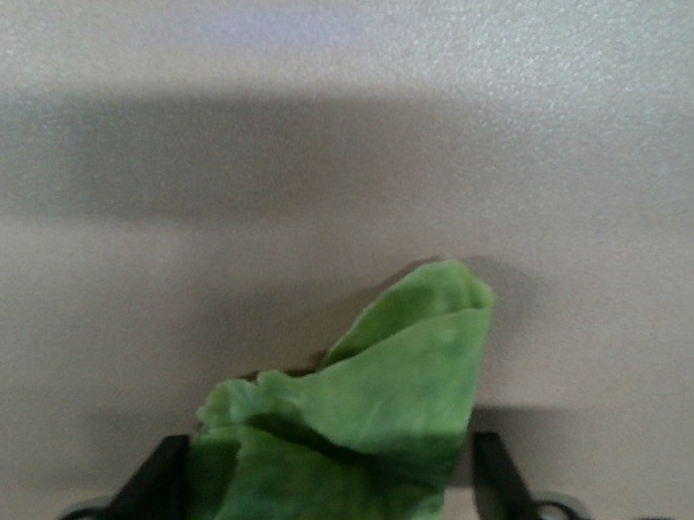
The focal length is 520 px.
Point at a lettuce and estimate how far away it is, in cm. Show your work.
Pixel: (324, 468)
Edge pixels: (215, 390), (462, 439)
Size in pixels = sqrt((462 - 215)^2 + (439 - 390)^2) = 252 px
Real size: about 6.3 cm
Distance = focal length * real size / size in pixels = 520 * 6.3 / 252 = 13.0 cm
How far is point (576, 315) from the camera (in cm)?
13.9
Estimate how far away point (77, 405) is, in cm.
15.4
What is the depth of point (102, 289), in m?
0.142
